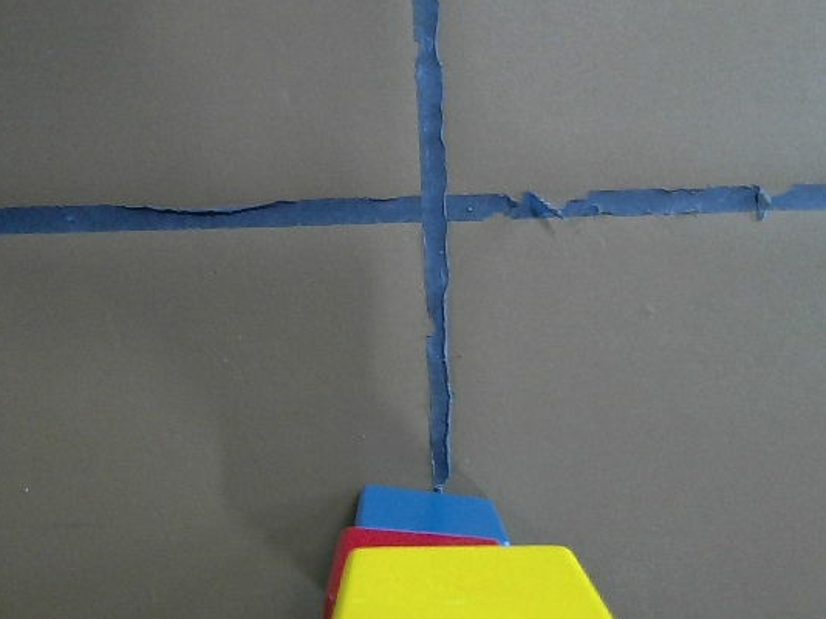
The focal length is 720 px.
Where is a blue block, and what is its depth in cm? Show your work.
Location: (389, 508)
Endpoints: (359, 504), (500, 521)
Size in the image = √((500 − 359)² + (521 − 504)²) = 142 px
Real size ≈ 4.9 cm
Distance = focal length × real size ÷ size in the image = 720 × 4.9 ÷ 142 = 24.8 cm
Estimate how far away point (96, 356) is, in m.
0.266
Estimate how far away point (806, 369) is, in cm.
27.8
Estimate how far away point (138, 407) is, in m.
0.267
